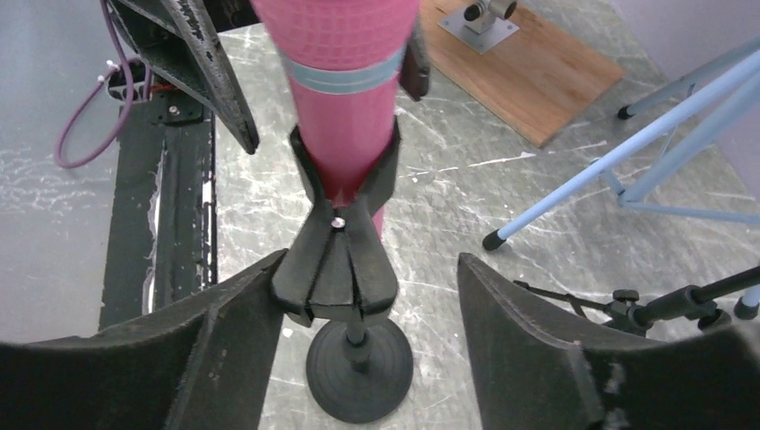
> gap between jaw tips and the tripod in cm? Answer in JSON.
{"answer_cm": 27.0}
